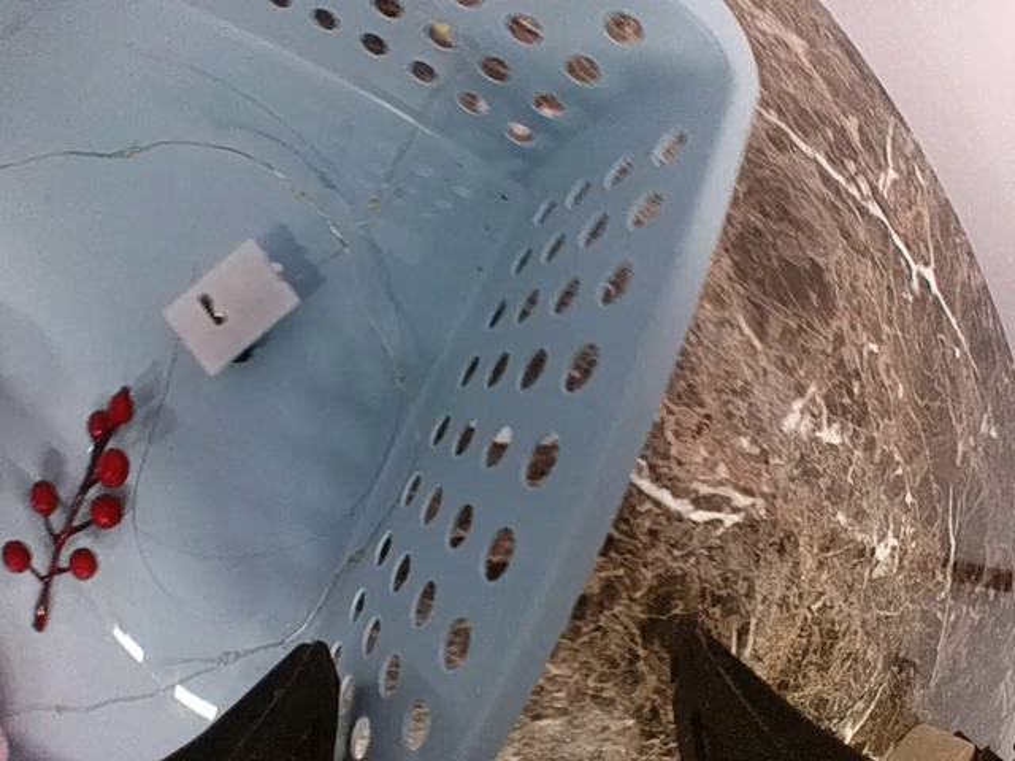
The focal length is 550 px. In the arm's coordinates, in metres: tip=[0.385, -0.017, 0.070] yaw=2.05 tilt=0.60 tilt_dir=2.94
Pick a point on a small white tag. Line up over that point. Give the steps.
Small white tag: pixel (241, 300)
Where the gripper would land: (429, 586)
Error right in the picture ≈ -0.048 m
Error up in the picture ≈ 0.076 m
Picture right, in the arm's axes = (cos(yaw), sin(yaw)) = (cos(2.05), sin(2.05)) = (-0.461, 0.887)
Picture up, in the arm's axes = (-sin(yaw), cos(yaw)) = (-0.887, -0.461)
Move = error right × picture right + error up × picture up = -0.048 × (-0.461, 0.887) + 0.076 × (-0.887, -0.461) = (-0.045, -0.078) m
Target = tip + move = (0.385, -0.017) + (-0.045, -0.078) = (0.340, -0.095) m
Length of the move = √((-0.045)² + (-0.078)²) = 0.090 m
Lined up before moving (within 0.02 m)? 0.090 ≥ 0.02, so no
